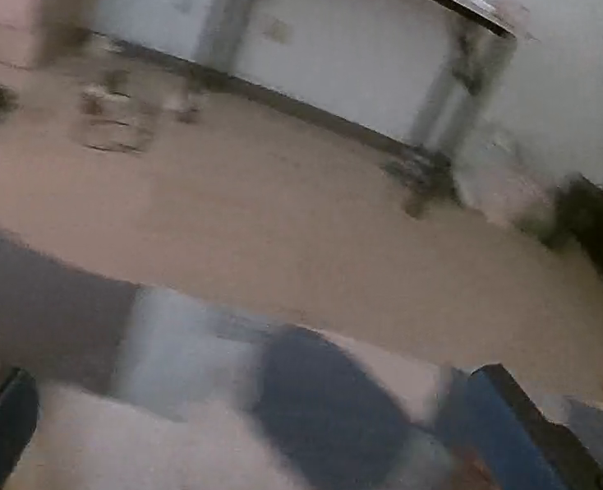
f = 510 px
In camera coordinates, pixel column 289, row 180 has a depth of 152.0 cm.
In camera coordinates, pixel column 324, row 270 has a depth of 123.9 cm.
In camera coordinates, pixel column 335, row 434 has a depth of 29.6 cm.
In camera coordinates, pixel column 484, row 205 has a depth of 185.1 cm.
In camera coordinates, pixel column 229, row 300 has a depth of 102.4 cm.
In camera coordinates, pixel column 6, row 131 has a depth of 114.1 cm.
